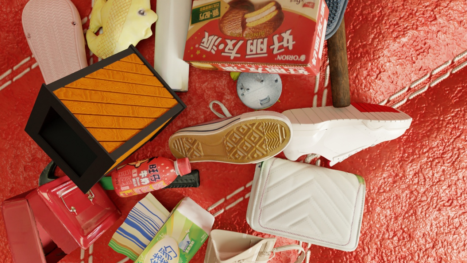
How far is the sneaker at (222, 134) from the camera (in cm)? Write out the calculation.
Edges: (169, 149), (292, 132)
Actual span parallel to the image plane ≈ 23.0 cm
Apparent span = sqrt((292 - 169)^2 + (149 - 132)^2) = 124 px
Focal length ≈ 330 px
Distance = focal length * actual span / apparent span = 330 * 23.0 / 124 = 61.2 cm
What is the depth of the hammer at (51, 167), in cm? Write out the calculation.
Edges: (41, 173), (199, 182)
Actual span parallel to the image plane ≈ 31.6 cm
Apparent span = sqrt((199 - 41)^2 + (182 - 173)^2) = 158 px
Distance = focal length * actual span / apparent span = 330 * 31.6 / 158 = 66.0 cm
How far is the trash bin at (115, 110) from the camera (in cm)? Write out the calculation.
Edges: (46, 154), (150, 64)
Actual span parallel to the image plane ≈ 22.7 cm
Apparent span = sqrt((150 - 46)^2 + (154 - 64)^2) = 138 px
Distance = focal length * actual span / apparent span = 330 * 22.7 / 138 = 54.3 cm
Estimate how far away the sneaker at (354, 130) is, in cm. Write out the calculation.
Edges: (291, 139), (409, 127)
Actual span parallel to the image plane ≈ 22.1 cm
Apparent span = sqrt((409 - 291)^2 + (139 - 127)^2) = 119 px
Distance = focal length * actual span / apparent span = 330 * 22.1 / 119 = 61.3 cm
